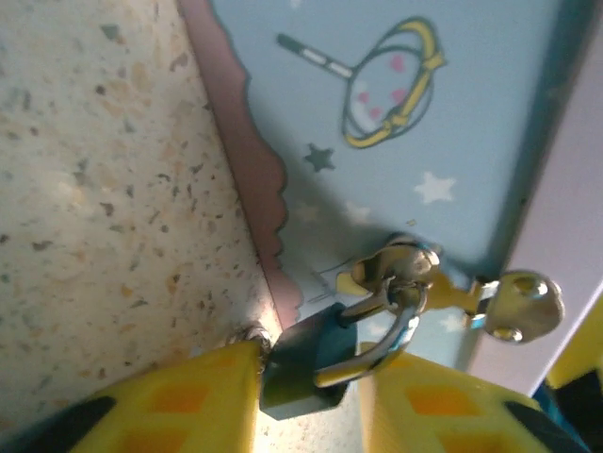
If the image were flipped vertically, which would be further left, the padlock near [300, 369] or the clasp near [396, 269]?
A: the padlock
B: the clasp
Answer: A
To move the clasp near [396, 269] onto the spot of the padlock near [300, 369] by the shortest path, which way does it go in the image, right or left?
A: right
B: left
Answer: B
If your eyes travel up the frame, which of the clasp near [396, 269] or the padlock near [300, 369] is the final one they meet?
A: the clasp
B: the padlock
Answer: A
